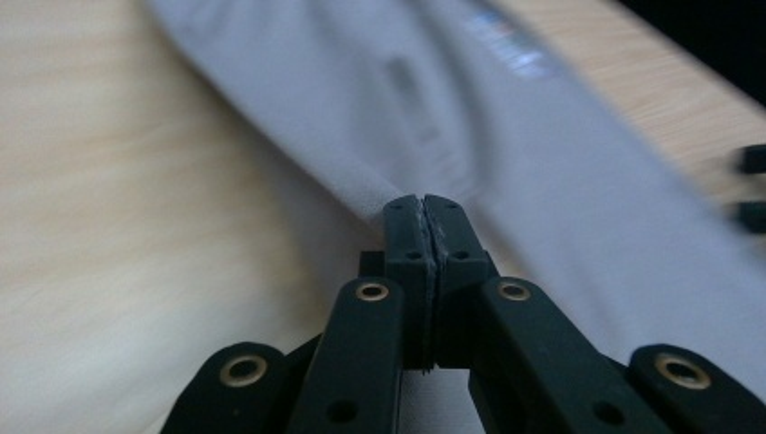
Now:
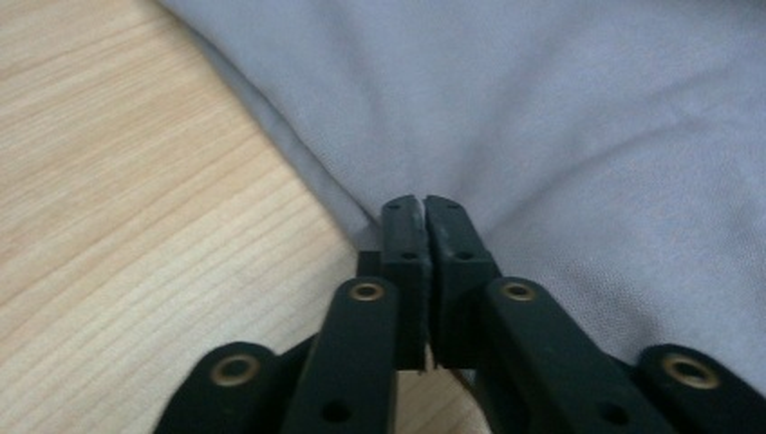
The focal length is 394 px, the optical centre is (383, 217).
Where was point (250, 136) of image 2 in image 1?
hidden
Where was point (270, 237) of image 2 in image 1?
hidden
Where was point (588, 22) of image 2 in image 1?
[636, 253]
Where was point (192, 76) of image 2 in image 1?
hidden
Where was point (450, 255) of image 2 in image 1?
on the gripper
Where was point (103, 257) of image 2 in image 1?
hidden
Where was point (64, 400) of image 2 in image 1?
out of view
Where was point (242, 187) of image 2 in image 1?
hidden
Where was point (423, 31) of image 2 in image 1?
[538, 231]
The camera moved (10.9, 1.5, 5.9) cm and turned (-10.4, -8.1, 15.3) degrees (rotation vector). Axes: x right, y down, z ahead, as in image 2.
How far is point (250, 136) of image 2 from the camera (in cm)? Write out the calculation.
Same point in image 1: hidden, so can't triangulate
Depth ≈ 14.4 cm
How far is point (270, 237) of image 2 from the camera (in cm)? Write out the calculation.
Same point in image 1: hidden, so can't triangulate
Depth ≈ 12.6 cm
